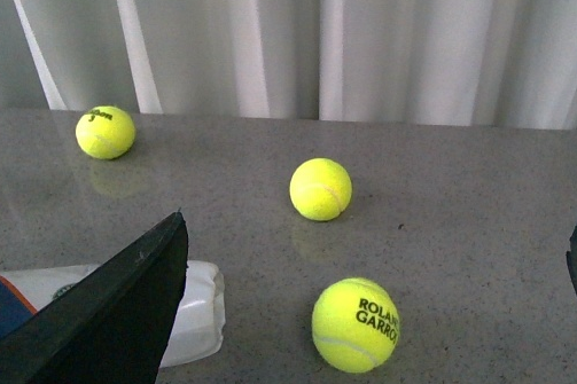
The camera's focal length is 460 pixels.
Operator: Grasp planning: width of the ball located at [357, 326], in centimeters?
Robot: The width across the ball located at [357, 326] works out to 6.7 cm.
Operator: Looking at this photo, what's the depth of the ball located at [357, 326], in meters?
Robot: Seen from the camera, the ball located at [357, 326] lies at a depth of 0.333 m.
